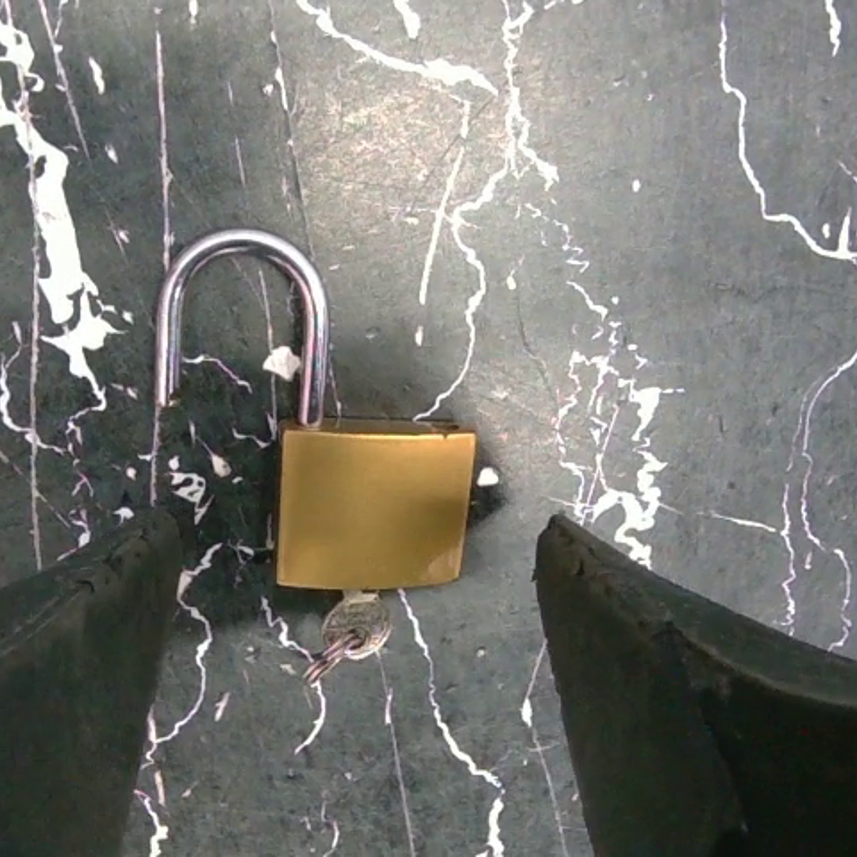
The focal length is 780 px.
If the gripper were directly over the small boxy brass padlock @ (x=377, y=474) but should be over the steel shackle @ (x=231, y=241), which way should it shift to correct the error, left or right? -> Left
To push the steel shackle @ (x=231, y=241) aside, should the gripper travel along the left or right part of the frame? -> Left
